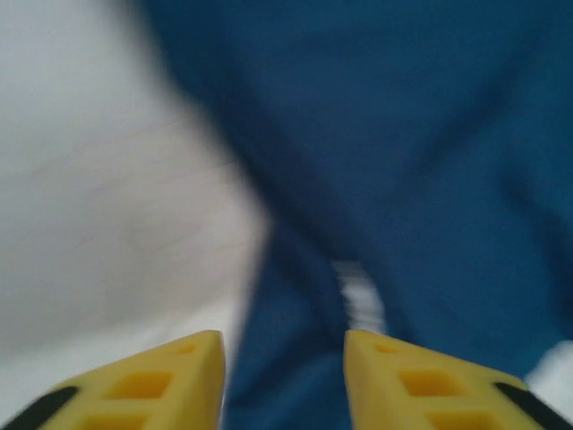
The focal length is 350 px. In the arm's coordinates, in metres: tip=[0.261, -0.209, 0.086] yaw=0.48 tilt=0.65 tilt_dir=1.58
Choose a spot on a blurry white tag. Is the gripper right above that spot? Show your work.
Blurry white tag: pixel (358, 300)
Spot straight below the gripper: (234, 312)
Gap right in the image ≈ 0.062 m
Gap up in the image ≈ 0.002 m
Image right, in the arm's axes = (cos(yaw), sin(yaw)) = (cos(0.48), sin(0.48)) = (0.887, 0.462)
Image up, in the arm's axes = (-sin(yaw), cos(yaw)) = (-0.462, 0.887)
Move = gap right × image right + gap up × image up = 0.062 × (0.887, 0.462) + 0.002 × (-0.462, 0.887) = (0.054, 0.030) m
New position = tip + move = (0.261, -0.209) + (0.054, 0.030) = (0.315, -0.179) m
Distance to move = √(0.054² + 0.030²) = 0.062 m
Lined up (within 0.02 m)? 0.062 ≥ 0.02, so no
